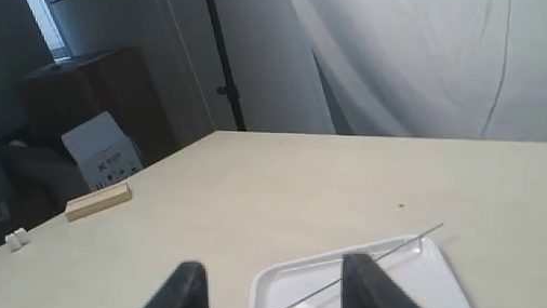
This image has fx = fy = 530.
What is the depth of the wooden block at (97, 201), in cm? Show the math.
True size ≈ 11.8 cm
Edge pixels: (65, 213), (130, 189)
Size in the image = √((130 − 65)² + (213 − 189)²) = 69 px
Depth = focal length × true size ÷ size in the image = 530 × 11.8 ÷ 69 = 90.6 cm
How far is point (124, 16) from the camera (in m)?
2.08
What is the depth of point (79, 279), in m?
0.72
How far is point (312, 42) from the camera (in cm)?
128.4
